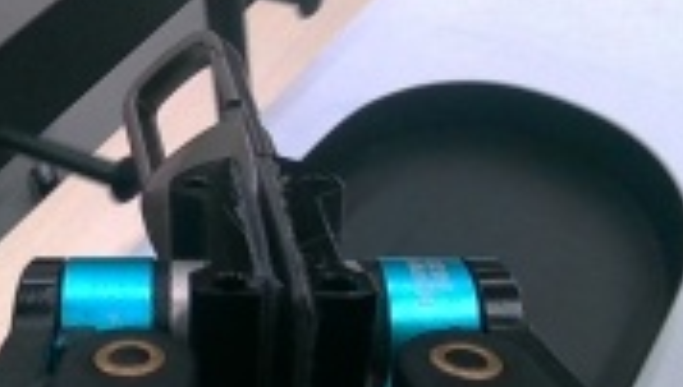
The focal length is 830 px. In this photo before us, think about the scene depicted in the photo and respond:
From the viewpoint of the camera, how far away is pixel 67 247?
38.9cm

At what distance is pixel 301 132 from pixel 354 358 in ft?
1.156

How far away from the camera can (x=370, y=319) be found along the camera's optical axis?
8.5 cm

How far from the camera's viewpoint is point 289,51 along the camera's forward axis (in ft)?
1.585

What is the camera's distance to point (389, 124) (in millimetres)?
401

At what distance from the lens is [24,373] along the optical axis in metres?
0.079

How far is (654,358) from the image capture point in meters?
0.348

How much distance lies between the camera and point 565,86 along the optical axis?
45.3cm

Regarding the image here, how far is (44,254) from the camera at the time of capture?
1.269ft

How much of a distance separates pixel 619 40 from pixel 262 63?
0.189 metres

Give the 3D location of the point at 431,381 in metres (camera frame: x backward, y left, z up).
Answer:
(-0.075, -0.007, -0.016)

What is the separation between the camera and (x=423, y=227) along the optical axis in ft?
1.247

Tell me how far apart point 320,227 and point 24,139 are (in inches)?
3.84

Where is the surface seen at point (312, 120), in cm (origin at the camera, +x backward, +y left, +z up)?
(-44.0, 1.7, 3.8)

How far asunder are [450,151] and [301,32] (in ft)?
0.448

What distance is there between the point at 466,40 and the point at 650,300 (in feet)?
0.600

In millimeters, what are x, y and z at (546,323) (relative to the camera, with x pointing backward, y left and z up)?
(-349, -78, -52)
